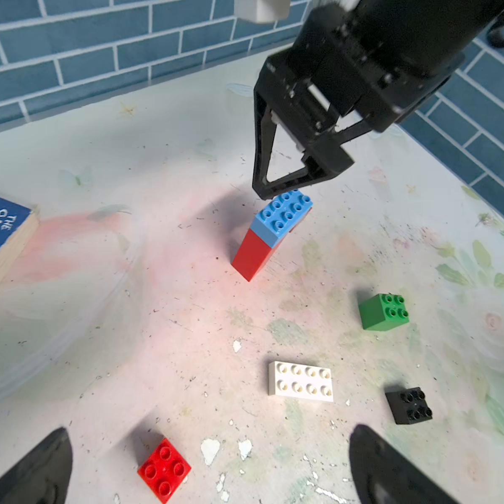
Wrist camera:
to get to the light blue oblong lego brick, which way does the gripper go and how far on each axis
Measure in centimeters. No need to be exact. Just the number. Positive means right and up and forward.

[7, 1, 21]

